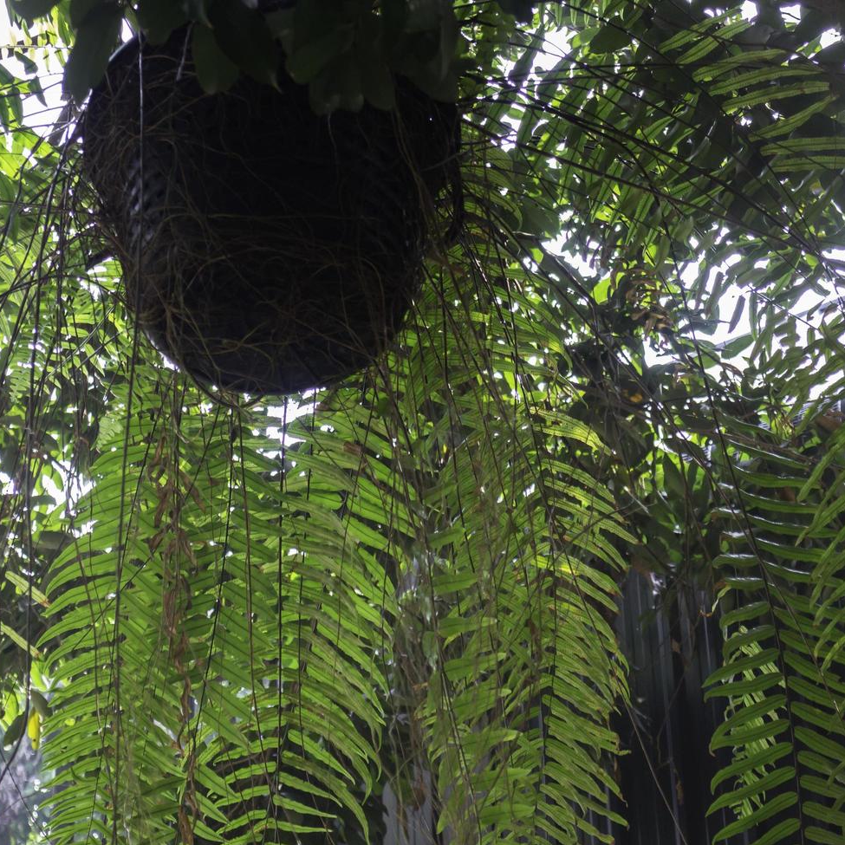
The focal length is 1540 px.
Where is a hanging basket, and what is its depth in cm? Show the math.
Position in the image: (263, 217)
Edge pixels: (81, 129), (415, 289)
Size in the image = √((415 − 81)² + (289 − 129)²) = 370 px
True size ≈ 34.0 cm
Distance from the camera = focal length × true size / size in the image = 1540 × 34.0 / 370 = 141.5 cm
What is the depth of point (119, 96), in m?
1.43
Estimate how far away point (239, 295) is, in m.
1.43
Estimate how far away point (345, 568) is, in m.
1.68
